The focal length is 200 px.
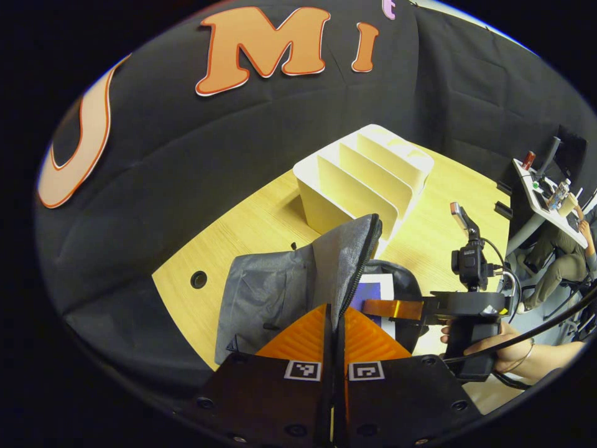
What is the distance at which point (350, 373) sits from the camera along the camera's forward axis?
57 millimetres

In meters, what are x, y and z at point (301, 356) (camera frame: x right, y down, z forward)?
(-0.002, 0.073, 0.076)

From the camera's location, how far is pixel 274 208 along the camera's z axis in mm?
622

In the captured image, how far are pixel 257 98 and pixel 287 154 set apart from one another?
281 millimetres

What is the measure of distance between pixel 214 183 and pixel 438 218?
67.0cm

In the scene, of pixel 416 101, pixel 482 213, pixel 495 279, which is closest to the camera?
pixel 495 279

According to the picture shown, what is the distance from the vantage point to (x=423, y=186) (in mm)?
548

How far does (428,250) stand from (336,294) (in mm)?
446

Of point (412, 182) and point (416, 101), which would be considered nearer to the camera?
point (412, 182)

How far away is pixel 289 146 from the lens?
636mm

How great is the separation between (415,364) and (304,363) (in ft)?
0.160

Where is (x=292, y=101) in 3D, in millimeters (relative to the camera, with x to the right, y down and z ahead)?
(-35, -413, 491)

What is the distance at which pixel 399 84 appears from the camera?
694 mm

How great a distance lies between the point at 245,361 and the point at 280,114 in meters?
0.611

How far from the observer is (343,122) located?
0.727 meters

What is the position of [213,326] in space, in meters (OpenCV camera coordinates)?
(-0.222, 0.280, 0.400)

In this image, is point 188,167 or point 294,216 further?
point 294,216

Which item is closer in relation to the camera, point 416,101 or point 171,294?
point 171,294

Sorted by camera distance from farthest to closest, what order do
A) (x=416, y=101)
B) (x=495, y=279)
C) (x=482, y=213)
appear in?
1. (x=416, y=101)
2. (x=482, y=213)
3. (x=495, y=279)

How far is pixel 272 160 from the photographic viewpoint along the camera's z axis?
0.624 metres

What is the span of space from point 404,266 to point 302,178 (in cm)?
33.9

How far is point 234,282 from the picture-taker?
0.430 meters

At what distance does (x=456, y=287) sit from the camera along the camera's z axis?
14.10 inches
